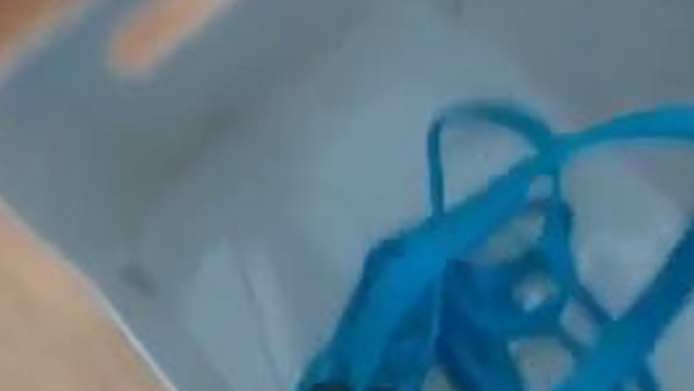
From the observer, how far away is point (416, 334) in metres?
0.226

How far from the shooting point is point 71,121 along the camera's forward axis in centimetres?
20.6

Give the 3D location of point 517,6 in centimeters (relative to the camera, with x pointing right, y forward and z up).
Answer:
(4.5, 23.4, 5.0)

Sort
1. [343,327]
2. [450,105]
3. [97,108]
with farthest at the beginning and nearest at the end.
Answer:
[450,105], [343,327], [97,108]

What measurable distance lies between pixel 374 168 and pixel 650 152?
0.246ft

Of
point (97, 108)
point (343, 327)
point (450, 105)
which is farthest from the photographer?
point (450, 105)

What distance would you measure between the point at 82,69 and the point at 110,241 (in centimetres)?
5.6

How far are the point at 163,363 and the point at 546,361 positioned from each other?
0.327 feet

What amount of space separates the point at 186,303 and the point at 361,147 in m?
0.069

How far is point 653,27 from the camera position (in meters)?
0.198

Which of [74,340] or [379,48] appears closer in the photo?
[74,340]

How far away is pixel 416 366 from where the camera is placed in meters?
0.225

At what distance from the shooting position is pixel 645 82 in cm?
21.4

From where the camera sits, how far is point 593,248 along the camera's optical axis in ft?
0.769

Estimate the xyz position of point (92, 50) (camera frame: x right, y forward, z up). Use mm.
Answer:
(-60, 198, 34)

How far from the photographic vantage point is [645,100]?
0.219 metres

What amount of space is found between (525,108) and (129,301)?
4.91 inches

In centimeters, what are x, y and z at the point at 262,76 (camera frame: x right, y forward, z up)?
(-2.5, 25.2, 3.4)

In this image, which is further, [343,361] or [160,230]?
[160,230]

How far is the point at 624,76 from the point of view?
21.9 centimetres

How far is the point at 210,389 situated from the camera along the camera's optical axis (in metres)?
0.223

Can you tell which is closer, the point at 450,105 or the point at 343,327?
the point at 343,327

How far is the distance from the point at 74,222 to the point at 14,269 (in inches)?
2.34
